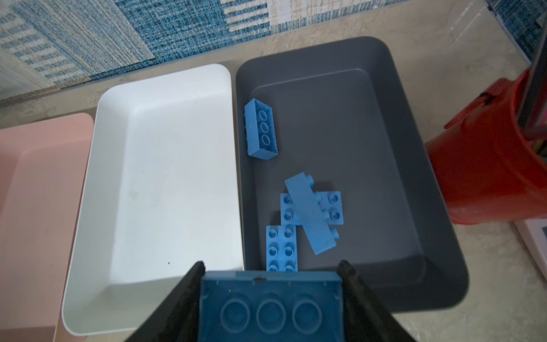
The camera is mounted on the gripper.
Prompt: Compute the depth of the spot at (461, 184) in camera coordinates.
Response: 16.2 centimeters

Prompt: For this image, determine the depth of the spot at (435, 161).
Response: 18.4 centimeters

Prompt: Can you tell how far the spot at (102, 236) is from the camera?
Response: 23.0 centimeters

